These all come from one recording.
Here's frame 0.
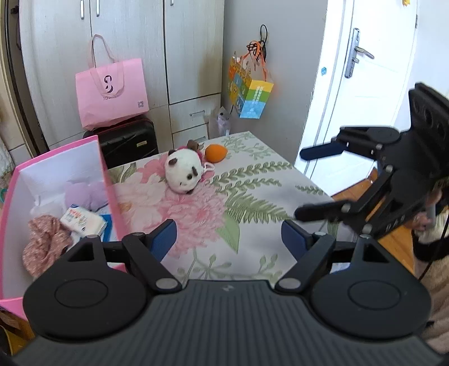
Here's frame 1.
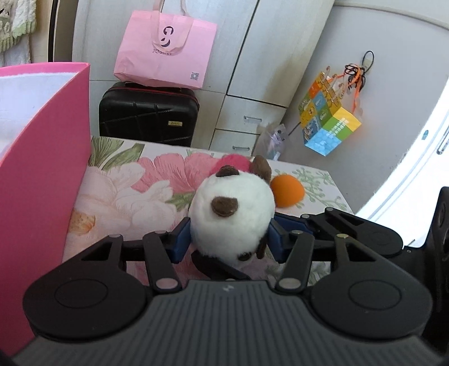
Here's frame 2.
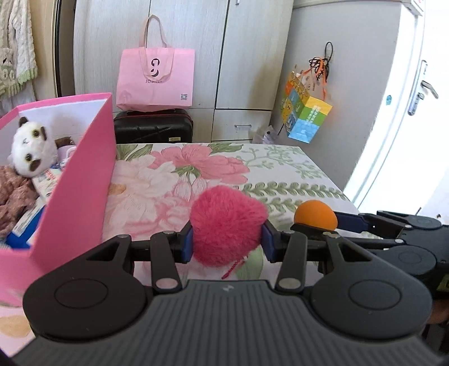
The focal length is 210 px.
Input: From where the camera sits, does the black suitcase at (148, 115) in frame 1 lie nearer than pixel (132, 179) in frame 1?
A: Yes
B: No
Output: B
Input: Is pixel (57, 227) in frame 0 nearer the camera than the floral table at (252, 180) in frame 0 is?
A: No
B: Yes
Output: B
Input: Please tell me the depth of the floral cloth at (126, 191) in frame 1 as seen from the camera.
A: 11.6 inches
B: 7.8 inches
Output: B
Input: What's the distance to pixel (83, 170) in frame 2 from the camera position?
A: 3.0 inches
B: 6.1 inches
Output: B
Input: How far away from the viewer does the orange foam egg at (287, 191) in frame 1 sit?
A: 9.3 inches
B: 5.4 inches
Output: A
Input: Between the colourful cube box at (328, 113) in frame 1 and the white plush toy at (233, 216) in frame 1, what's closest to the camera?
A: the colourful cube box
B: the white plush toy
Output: B
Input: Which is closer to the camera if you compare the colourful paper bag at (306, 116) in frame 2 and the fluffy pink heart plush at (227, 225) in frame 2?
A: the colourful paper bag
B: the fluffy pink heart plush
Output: B
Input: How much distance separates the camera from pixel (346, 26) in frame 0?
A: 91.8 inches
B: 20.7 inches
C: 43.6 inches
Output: B
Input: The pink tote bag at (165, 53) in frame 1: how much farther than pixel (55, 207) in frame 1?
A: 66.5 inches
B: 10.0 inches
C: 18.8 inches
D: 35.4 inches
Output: C
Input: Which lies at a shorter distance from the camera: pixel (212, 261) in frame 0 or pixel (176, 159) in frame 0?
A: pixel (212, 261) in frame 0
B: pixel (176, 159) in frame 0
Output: A
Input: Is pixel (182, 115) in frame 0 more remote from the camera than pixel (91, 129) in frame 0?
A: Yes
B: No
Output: A
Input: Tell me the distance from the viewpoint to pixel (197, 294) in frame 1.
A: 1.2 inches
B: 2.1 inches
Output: B
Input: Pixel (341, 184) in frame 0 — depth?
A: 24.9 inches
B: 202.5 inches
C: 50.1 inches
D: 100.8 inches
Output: C
